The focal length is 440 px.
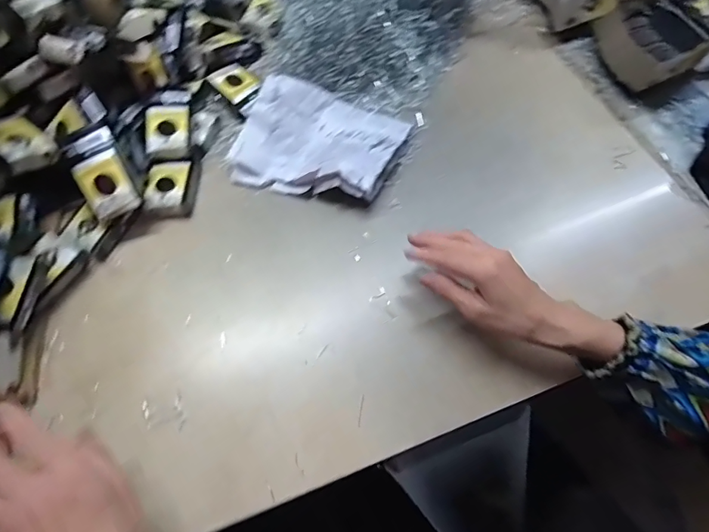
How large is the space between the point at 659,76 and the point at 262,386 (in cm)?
59.0

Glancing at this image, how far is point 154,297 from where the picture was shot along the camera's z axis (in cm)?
48.5

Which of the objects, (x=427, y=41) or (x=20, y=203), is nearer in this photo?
(x=20, y=203)

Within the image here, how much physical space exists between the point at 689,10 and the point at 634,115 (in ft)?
0.429

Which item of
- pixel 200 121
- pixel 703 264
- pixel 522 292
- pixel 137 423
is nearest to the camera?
pixel 522 292

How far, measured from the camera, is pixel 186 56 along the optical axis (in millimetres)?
585

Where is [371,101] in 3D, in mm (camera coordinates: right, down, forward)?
(23, -219, 590)

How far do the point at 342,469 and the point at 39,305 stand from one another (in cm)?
35.0

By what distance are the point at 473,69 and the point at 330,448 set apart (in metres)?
0.513

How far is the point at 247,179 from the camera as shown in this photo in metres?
0.537

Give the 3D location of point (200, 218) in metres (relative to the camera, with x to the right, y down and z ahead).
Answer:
(-0.183, -0.056, 0.526)

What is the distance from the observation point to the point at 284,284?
0.478 metres

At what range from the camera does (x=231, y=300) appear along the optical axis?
47.7cm

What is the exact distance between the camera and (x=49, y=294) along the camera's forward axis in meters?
0.463

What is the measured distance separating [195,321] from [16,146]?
0.263 meters

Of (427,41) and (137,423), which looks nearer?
(137,423)

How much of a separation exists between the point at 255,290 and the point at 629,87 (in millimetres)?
537

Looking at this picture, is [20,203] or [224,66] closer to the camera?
[20,203]

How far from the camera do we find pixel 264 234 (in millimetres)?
506

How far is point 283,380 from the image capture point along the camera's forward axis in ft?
1.420

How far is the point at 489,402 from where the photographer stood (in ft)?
1.394

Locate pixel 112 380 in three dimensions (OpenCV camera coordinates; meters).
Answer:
(-0.239, 0.113, 0.436)

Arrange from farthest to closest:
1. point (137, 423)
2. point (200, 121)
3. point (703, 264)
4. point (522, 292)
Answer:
point (200, 121)
point (703, 264)
point (137, 423)
point (522, 292)
